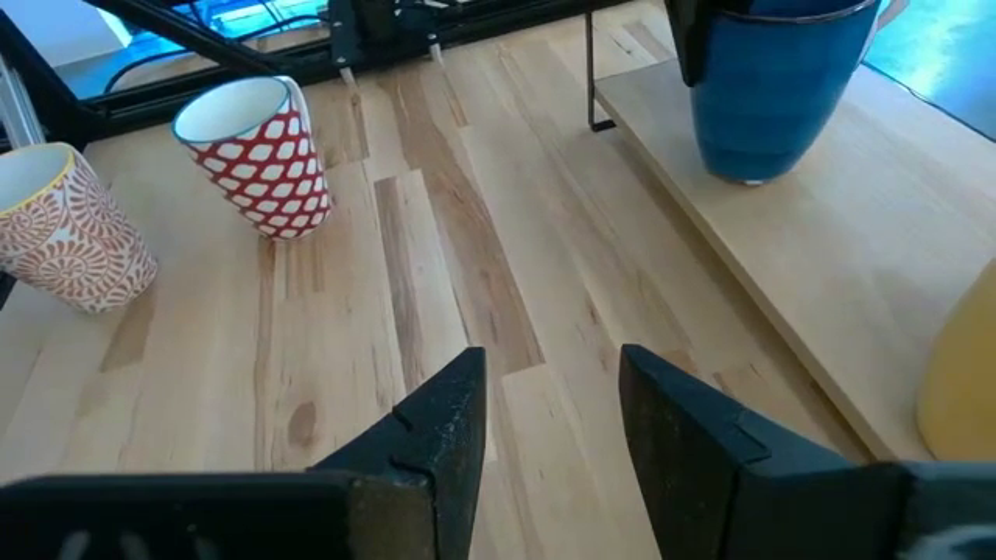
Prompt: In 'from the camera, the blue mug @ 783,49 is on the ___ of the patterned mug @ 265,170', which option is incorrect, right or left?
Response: Left

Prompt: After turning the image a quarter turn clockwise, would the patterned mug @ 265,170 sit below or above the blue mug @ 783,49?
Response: Above

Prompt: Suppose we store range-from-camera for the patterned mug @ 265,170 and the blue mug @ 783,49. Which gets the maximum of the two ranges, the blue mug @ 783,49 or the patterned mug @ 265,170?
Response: The patterned mug

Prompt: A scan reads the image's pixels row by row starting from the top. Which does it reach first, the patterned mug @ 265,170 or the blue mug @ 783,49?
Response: The blue mug

